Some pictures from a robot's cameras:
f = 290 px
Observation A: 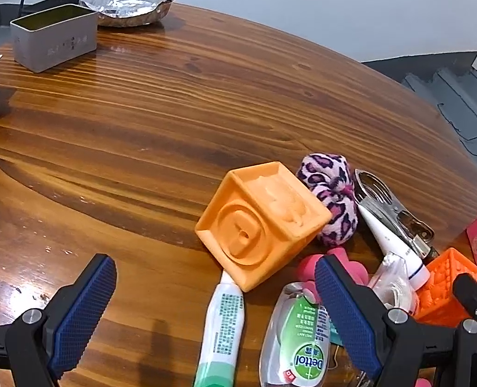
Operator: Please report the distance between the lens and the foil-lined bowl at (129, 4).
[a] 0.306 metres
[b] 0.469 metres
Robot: b
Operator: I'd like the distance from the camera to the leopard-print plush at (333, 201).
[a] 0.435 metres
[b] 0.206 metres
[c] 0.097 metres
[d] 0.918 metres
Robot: b
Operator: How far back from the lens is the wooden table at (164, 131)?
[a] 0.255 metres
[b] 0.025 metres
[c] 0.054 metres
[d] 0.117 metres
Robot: a
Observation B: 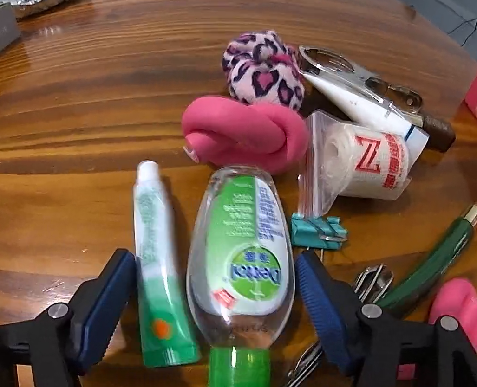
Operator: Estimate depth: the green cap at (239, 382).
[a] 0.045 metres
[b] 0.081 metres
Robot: b
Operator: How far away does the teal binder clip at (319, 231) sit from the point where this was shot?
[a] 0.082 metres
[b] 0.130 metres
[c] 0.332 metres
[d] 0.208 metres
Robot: b
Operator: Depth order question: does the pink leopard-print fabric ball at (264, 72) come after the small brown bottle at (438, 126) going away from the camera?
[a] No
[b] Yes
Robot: a
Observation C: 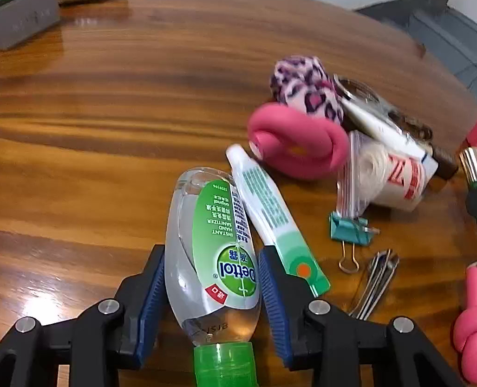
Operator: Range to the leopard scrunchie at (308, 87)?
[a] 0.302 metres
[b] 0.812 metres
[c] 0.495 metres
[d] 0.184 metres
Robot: d
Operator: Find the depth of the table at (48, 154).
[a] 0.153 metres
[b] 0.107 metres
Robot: a
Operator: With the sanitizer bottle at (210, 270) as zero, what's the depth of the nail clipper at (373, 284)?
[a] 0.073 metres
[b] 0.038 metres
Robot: b
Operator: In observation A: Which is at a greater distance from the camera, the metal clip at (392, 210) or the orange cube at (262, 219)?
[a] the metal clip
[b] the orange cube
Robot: a
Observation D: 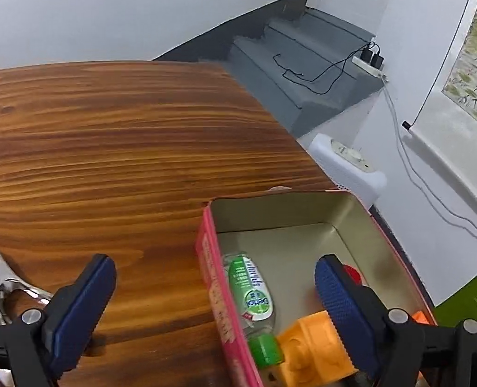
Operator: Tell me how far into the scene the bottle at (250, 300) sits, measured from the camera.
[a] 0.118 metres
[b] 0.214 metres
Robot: b
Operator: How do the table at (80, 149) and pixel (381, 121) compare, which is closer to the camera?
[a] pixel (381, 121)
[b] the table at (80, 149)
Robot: b
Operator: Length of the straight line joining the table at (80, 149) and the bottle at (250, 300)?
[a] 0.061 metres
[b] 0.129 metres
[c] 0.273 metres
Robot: c
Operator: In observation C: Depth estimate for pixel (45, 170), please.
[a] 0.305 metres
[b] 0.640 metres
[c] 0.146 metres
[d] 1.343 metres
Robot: c
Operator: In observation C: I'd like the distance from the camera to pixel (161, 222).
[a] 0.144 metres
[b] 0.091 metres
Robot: a
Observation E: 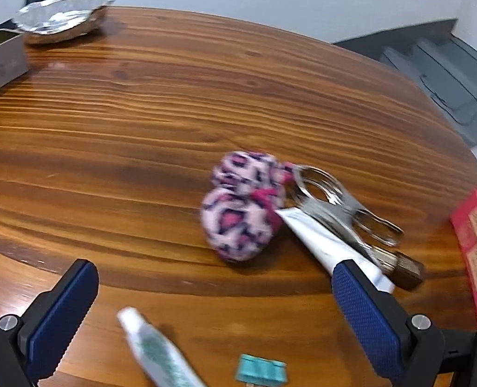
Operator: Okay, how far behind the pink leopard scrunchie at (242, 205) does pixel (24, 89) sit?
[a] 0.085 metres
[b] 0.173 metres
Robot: a
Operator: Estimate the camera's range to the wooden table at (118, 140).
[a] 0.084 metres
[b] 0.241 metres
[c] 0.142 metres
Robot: b
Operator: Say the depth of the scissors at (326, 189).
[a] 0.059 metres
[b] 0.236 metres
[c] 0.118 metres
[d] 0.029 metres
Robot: b
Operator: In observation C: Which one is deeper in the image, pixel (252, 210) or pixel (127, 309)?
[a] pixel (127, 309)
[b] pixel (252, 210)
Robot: b
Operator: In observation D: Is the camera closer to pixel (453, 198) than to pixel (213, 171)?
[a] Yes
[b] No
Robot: b
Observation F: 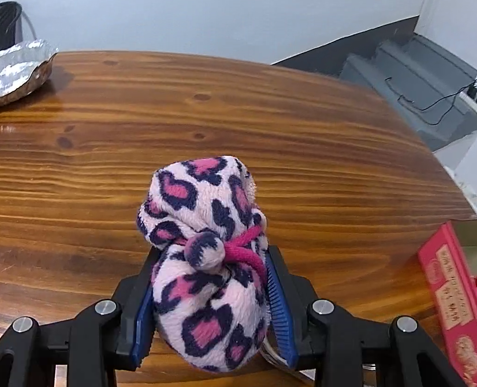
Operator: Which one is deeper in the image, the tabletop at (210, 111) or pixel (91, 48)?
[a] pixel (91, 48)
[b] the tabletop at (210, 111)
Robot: a
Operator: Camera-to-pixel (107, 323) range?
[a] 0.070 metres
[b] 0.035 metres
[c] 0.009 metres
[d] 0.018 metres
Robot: a
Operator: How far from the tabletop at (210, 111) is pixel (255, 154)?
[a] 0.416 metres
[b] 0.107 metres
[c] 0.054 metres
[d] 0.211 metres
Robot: b
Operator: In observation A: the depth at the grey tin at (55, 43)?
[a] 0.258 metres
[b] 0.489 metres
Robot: a
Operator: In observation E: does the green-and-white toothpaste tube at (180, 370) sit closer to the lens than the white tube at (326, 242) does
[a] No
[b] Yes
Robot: b
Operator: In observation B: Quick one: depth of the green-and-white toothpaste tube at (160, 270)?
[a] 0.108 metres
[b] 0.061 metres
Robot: a
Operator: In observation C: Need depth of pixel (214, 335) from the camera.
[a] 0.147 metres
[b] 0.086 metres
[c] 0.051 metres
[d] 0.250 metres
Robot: b
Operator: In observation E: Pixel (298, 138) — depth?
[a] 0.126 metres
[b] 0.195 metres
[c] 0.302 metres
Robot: c
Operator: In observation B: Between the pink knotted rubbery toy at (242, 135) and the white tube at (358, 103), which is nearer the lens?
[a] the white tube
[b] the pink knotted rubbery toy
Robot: b
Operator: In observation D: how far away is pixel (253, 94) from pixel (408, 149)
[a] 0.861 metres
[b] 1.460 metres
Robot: a
